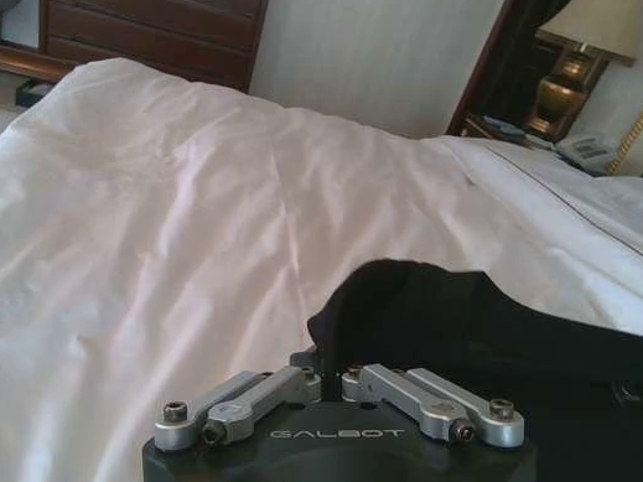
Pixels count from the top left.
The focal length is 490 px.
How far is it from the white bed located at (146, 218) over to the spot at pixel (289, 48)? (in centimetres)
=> approx 278cm
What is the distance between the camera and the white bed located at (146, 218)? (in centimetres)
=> 69cm from the camera.
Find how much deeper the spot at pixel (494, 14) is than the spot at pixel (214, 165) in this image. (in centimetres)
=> 241cm, approximately.
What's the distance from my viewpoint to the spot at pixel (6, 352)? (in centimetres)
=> Around 43cm.
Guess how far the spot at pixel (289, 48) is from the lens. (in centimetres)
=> I'd say 319cm.
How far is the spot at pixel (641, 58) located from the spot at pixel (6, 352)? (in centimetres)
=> approx 259cm
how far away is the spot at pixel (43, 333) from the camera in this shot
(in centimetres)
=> Looks like 46cm.
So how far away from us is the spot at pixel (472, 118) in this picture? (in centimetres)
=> Depth: 238cm.
